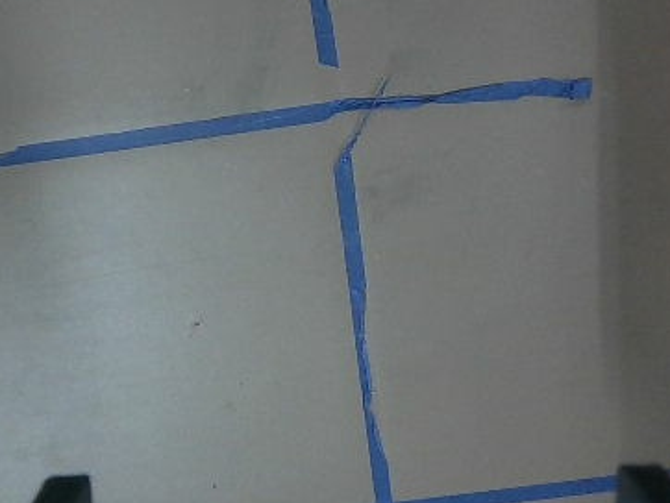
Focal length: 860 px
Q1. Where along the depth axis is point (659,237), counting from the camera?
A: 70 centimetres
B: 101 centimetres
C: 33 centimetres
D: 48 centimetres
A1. D: 48 centimetres

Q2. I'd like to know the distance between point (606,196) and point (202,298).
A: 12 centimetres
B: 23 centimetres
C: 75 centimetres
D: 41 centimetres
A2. B: 23 centimetres

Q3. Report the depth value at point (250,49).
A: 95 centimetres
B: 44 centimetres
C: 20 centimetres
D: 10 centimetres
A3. B: 44 centimetres

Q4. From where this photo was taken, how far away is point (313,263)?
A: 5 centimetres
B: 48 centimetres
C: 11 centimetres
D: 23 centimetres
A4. B: 48 centimetres

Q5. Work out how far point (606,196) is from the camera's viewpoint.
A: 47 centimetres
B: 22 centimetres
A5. A: 47 centimetres

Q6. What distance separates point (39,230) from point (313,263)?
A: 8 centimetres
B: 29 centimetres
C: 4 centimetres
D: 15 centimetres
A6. D: 15 centimetres

